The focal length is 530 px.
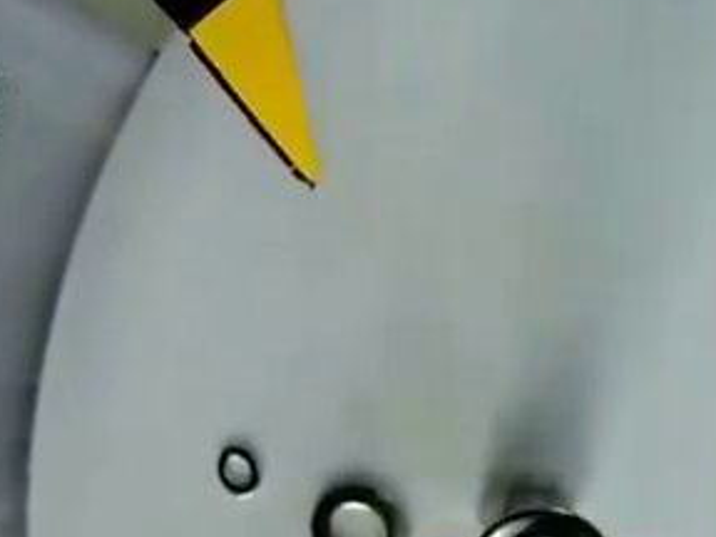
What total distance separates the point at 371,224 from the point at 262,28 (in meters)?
0.093

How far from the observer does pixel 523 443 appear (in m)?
0.162

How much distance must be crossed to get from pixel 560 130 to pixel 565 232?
0.130 feet

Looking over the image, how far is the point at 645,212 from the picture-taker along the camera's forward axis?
16.6 cm

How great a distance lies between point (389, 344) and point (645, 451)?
96mm

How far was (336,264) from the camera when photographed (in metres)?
0.190

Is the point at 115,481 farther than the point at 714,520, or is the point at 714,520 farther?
the point at 115,481

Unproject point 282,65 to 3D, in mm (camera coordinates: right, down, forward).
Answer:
(-19, -44, 111)

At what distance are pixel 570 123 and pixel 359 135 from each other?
7.9 cm

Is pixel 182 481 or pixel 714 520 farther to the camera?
pixel 182 481

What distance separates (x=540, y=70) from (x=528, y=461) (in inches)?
5.72

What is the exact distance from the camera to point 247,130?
211 mm

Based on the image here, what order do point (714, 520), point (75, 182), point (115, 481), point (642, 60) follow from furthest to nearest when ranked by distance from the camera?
point (75, 182), point (115, 481), point (642, 60), point (714, 520)

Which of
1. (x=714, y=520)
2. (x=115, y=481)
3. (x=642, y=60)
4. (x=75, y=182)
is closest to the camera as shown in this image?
(x=714, y=520)

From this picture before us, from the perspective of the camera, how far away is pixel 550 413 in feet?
0.530

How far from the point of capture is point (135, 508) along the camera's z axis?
0.195 meters

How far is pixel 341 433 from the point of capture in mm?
178

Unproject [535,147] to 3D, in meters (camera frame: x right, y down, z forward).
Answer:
(0.062, -0.045, 0.180)

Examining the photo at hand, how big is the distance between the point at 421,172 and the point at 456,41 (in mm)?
59

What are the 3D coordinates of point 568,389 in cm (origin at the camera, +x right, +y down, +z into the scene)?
(6.9, 4.0, 16.2)

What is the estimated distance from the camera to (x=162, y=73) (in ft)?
0.760

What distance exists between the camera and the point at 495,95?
188 millimetres

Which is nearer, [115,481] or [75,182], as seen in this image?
[115,481]
